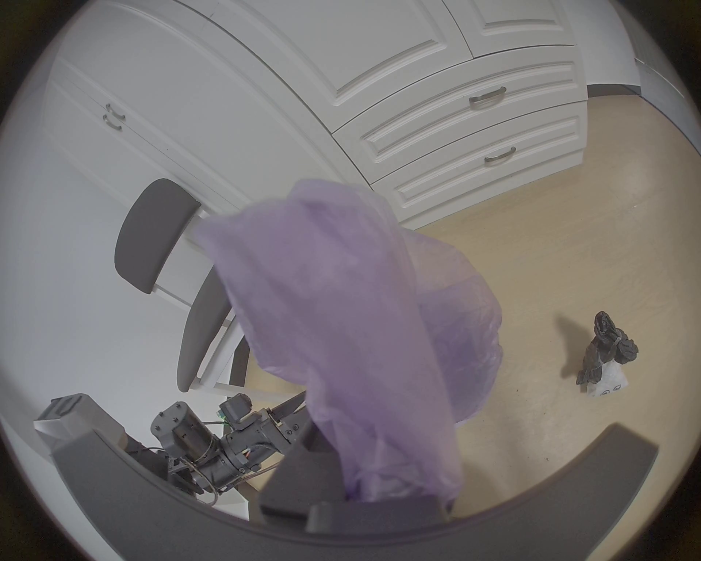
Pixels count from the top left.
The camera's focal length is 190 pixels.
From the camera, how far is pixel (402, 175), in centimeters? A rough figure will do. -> about 50 cm
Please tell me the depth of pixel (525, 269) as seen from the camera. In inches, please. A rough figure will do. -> about 16 in
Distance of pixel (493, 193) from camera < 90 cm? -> yes
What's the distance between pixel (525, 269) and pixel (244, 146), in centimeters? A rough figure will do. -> about 83 cm
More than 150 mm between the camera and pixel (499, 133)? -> yes
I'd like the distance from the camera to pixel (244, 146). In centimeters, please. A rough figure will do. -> about 40 cm
